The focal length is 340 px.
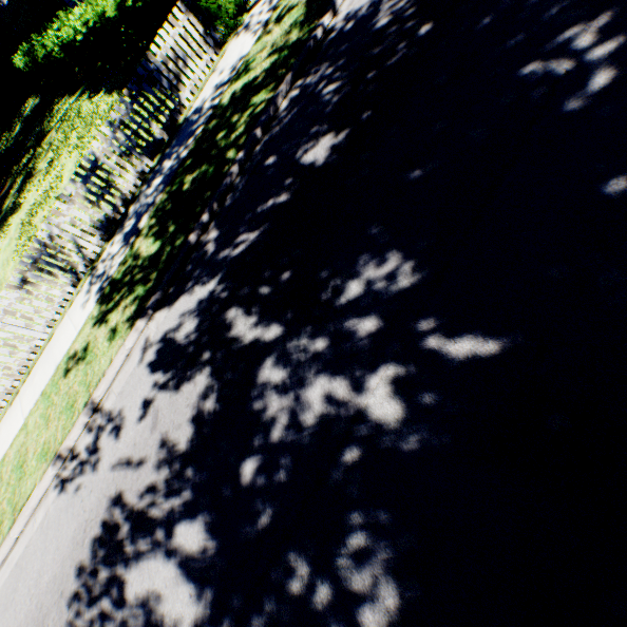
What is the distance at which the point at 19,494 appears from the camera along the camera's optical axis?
21.1 ft

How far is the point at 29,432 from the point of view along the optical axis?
707 centimetres

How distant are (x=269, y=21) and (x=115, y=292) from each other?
266 inches

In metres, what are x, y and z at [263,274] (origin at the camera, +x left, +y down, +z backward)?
(0.72, -0.56, -4.88)

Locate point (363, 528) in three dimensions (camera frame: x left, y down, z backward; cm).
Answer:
(-45, 192, -304)

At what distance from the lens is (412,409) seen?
3153 millimetres

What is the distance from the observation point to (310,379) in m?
3.86

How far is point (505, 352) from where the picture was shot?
290cm

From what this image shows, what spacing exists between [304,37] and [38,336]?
889 centimetres

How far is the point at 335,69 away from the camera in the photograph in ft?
18.4

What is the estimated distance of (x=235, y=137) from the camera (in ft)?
21.1

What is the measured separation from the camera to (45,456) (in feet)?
20.8

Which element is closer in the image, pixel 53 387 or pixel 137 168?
pixel 53 387

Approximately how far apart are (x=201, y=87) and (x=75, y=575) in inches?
392

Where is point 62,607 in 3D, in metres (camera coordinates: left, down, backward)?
(3.59, 4.22, -4.87)

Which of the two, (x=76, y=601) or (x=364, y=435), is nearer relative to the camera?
(x=364, y=435)

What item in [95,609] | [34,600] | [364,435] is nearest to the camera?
[364,435]

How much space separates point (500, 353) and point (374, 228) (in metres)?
1.99

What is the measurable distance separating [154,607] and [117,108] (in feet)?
29.7

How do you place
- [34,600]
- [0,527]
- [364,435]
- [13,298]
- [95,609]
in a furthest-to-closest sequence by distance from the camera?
1. [13,298]
2. [0,527]
3. [34,600]
4. [95,609]
5. [364,435]

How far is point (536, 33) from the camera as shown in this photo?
3.74 m

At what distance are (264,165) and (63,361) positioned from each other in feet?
19.7

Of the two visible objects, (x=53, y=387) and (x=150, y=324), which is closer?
(x=150, y=324)
